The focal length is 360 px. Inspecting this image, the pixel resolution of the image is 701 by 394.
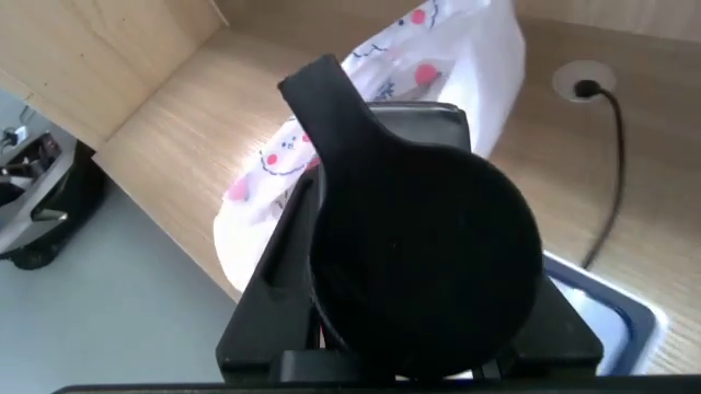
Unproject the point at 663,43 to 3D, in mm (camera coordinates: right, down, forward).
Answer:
(327, -157, 368)

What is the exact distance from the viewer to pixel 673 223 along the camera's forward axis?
11.19 inches

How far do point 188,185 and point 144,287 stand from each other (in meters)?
1.059

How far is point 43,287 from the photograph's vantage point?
1.456 m

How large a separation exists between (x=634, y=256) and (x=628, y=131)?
0.417 ft

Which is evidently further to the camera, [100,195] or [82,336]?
[100,195]

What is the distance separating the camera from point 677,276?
0.872 ft

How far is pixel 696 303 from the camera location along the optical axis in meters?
0.254

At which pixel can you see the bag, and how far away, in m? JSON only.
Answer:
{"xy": [481, 45], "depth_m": 0.311}

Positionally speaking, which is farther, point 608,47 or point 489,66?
point 608,47

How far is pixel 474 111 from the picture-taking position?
0.293 metres

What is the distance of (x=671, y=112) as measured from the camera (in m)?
0.332

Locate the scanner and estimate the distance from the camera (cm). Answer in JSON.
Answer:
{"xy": [615, 312], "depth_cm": 21.2}

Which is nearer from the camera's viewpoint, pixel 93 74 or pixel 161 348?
pixel 93 74

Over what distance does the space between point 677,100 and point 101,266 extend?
5.709ft

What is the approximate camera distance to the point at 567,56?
1.331 feet

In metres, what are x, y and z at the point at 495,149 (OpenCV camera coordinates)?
(0.152, -0.047, 0.369)

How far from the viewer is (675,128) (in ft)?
1.061

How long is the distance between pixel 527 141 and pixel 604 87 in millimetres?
102
